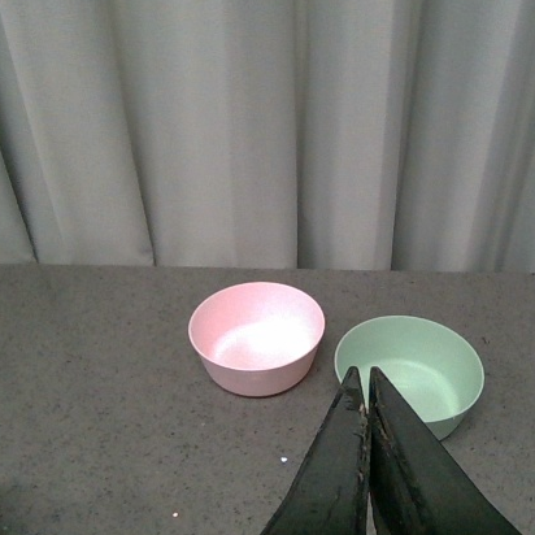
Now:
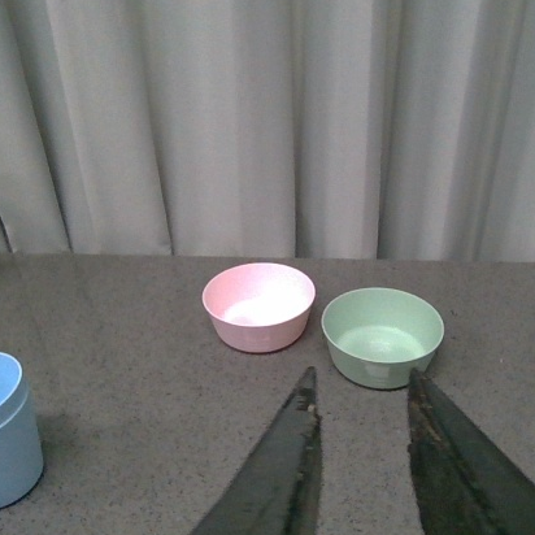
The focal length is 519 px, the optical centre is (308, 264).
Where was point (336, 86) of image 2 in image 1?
[349, 69]
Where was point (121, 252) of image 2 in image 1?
[95, 262]
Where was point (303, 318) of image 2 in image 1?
[310, 356]
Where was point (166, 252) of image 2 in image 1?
[148, 262]
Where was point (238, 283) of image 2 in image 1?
[231, 310]
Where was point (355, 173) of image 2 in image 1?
[368, 173]
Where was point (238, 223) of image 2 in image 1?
[230, 230]
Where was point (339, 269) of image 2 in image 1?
[349, 283]
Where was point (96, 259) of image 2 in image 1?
[66, 270]
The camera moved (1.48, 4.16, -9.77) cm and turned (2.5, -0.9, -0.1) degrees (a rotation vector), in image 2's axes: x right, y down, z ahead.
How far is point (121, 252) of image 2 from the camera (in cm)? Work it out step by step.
Same point in image 1: (95, 262)
Lens distortion: small
With the camera's turn undone = (95, 262) rotated by (-2.5, 0.9, 0.1) degrees = (104, 284)
Shift in y = 284 - 252 = 32 px
Pixels from centre = 284 - 264 = 20 px
Depth = (focal length × move down - pixels from centre × move ahead) / shift = (519 × 4.16 - 20 × (-9.77)) / 32 = (2159.04 - (-195.4)) / 32 = 2354.44 / 32 = 73.6 cm
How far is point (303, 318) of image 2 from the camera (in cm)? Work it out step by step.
Same point in image 1: (310, 356)
Lens distortion: small
With the camera's turn undone = (310, 356) rotated by (-2.5, 0.9, 0.1) degrees = (318, 380)
Shift in y = 380 - 318 = 62 px
Pixels from centre = 380 - 264 = 116 px
Depth = (focal length × move down - pixels from centre × move ahead) / shift = (519 × 4.16 - 116 × (-9.77)) / 62 = (2159.04 - (-1133.32)) / 62 = 3292.36 / 62 = 53.1 cm
